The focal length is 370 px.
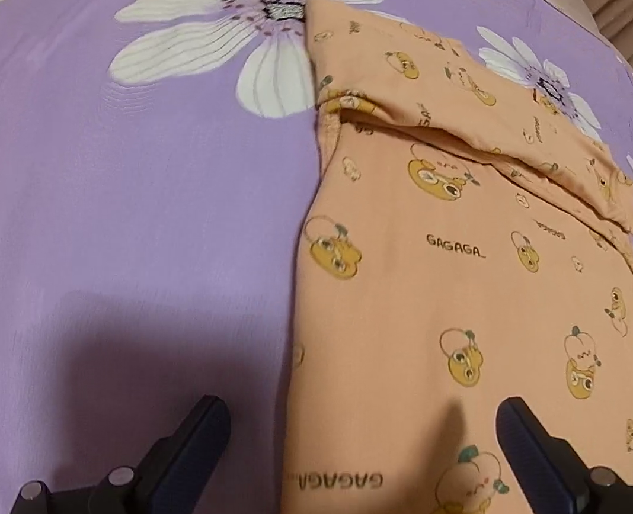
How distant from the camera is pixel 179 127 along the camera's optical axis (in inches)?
5.93

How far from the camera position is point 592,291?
19.6 cm

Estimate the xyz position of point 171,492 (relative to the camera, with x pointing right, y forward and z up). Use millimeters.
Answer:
(-36, 67, -52)

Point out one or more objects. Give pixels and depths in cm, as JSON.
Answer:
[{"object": "small peach garment", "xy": [462, 295], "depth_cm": 15.1}, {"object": "purple flowered bedsheet", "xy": [89, 224], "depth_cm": 11.9}]

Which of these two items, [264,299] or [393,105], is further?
[393,105]

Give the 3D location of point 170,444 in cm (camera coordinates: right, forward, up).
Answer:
(-3.9, 7.8, -4.5)

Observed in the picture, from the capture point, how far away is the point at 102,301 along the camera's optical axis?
10.9 centimetres

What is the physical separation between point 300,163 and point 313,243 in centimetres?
4.6

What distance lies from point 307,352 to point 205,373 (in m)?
0.035

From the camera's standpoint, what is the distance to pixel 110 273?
114 millimetres

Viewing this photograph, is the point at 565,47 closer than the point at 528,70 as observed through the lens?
No

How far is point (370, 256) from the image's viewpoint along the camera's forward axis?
0.467 ft

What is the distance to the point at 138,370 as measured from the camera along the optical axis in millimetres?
103

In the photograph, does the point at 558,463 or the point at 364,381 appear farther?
the point at 364,381

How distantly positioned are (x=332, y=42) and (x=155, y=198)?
0.141 metres

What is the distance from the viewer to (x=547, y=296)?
0.570 feet

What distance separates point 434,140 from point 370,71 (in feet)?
0.176

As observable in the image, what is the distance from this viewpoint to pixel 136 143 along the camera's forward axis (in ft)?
0.460
